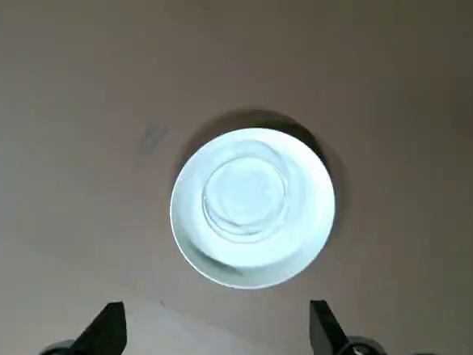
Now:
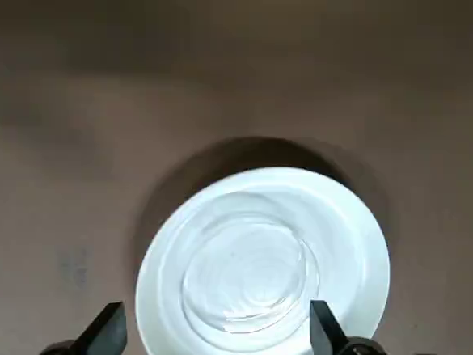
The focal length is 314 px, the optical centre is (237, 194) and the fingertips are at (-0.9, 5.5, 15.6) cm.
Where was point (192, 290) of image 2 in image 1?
[209, 189]
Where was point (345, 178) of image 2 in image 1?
[328, 163]
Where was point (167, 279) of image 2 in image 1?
[200, 174]
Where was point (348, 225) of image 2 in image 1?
[317, 194]
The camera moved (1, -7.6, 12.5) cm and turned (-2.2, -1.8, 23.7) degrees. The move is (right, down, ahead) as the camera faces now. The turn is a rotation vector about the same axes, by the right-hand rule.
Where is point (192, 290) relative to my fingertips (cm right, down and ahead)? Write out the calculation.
Match in image 1: (209, 189)
Lens distortion: small
With the camera's turn undone = (209, 189) rotated by (2.2, 1.8, -23.7) degrees = (217, 187)
Shift in y = 187 - 290 = -103 px
Pixels from centre = 187 - 194 = -7 px
Depth = (focal length * move down - pixels from centre * move ahead) / shift = (314 * (-7.6) - (-7) * 12.5) / (-103) = (-2386.4 - (-87.5)) / (-103) = -2298.9 / (-103) = 22.3 cm
Right of the camera = (x - centre x) * depth / focal length = (192 - 237) * 22.3 / 314 = -3.2 cm
Down from the camera = (y - centre y) * depth / focal length = (290 - 194) * 22.3 / 314 = 6.8 cm
From the fingertips = (right, down, depth) - fingertips = (-3.2, 6.8, 22.3) - (-0.9, 5.5, 15.6) = (-2.3, 1.3, 6.7) cm
Would closing now pinch that exact spot? no
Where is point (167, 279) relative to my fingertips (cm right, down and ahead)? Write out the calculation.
Match in image 1: (200, 174)
Lens distortion: small
With the camera's turn undone = (200, 174) rotated by (2.2, 1.8, -23.7) degrees = (202, 177)
Shift in y = 177 - 279 = -102 px
Pixels from centre = 177 - 194 = -17 px
Depth = (focal length * move down - pixels from centre * move ahead) / shift = (314 * (-7.6) - (-17) * 12.5) / (-102) = (-2386.4 - (-212.5)) / (-102) = -2173.9 / (-102) = 21.3 cm
Right of the camera = (x - centre x) * depth / focal length = (167 - 237) * 21.3 / 314 = -4.7 cm
Down from the camera = (y - centre y) * depth / focal length = (279 - 194) * 21.3 / 314 = 5.8 cm
From the fingertips = (right, down, depth) - fingertips = (-4.7, 5.8, 21.3) - (-0.9, 5.5, 15.6) = (-3.8, 0.3, 5.7) cm
Would closing now pinch that exact spot? no
